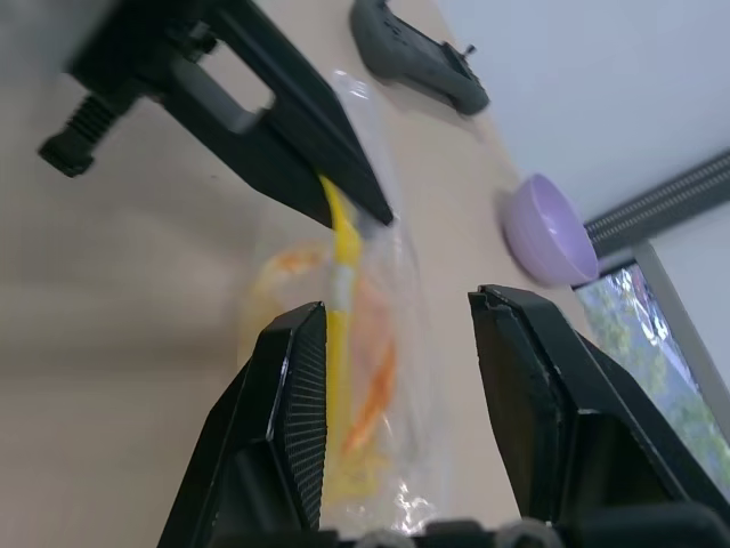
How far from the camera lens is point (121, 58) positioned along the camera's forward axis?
0.108 m

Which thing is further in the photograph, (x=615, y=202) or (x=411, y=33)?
(x=615, y=202)

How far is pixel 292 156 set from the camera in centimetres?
12.5

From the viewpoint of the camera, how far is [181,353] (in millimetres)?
163

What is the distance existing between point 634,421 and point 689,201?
0.716m

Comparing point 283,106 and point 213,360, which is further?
point 213,360

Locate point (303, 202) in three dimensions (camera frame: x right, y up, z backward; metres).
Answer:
(-0.017, 0.022, -0.135)

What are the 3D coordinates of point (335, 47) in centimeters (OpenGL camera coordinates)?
(-2.1, 18.4, -36.2)

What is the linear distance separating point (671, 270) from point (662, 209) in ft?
0.298

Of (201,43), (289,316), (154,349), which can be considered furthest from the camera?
(154,349)

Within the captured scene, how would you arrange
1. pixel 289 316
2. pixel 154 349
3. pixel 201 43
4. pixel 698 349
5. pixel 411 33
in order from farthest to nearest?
pixel 698 349 → pixel 411 33 → pixel 154 349 → pixel 201 43 → pixel 289 316

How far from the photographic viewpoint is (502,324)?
0.077 meters

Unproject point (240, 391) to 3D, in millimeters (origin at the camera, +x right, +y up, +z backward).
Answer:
(-19, -18, -70)

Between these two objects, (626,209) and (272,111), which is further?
(626,209)

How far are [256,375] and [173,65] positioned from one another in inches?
3.38

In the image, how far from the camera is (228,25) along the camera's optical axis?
106 millimetres

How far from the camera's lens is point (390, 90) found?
395 millimetres

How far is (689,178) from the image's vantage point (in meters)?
0.628

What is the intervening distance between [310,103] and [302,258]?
3.83 inches

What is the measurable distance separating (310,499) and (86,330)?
0.364 feet

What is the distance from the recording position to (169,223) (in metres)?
0.182

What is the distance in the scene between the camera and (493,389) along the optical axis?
8.4 cm
